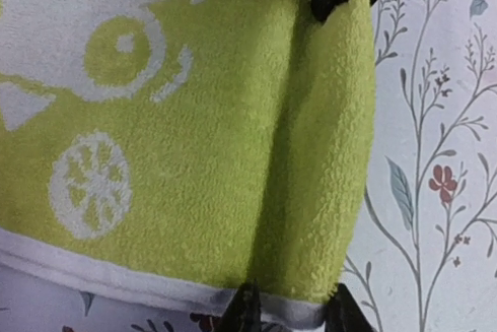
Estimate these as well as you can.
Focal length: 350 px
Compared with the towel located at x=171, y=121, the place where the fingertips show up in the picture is lower.
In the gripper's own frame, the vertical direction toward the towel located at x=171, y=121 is up.
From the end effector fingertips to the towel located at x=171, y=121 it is 2.6in.
